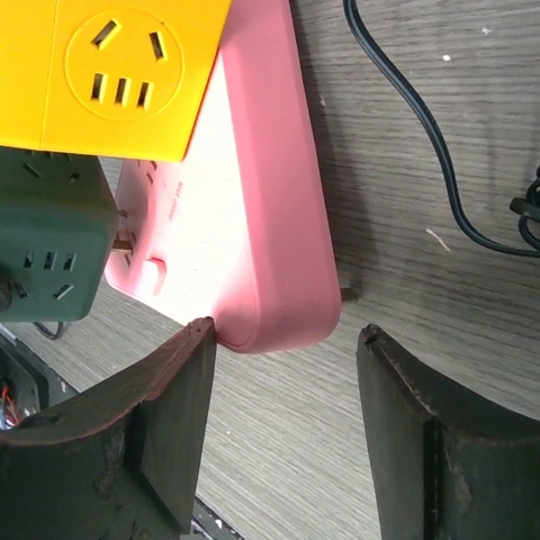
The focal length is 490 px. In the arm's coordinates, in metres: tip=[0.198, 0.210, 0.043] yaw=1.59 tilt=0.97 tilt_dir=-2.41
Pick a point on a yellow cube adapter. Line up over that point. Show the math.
Yellow cube adapter: at (87, 70)
Going straight down, the gripper lands at: (284, 334)
Error right in the image ≈ -0.028 m
Error up in the image ≈ 0.074 m
Image right, in the arm's axes = (cos(yaw), sin(yaw)) = (cos(1.59), sin(1.59)) = (-0.019, 1.000)
Image up, in the arm's axes = (-sin(yaw), cos(yaw)) = (-1.000, -0.019)
Move = error right × image right + error up × image up = -0.028 × (-0.019, 1.000) + 0.074 × (-1.000, -0.019) = (-0.073, -0.029) m
New position = tip + move = (0.198, 0.210) + (-0.073, -0.029) = (0.125, 0.181) m
Distance to move = √((-0.073)² + (-0.029)²) = 0.079 m
Already lined up (within 0.02 m)? 0.079 ≥ 0.02, so no
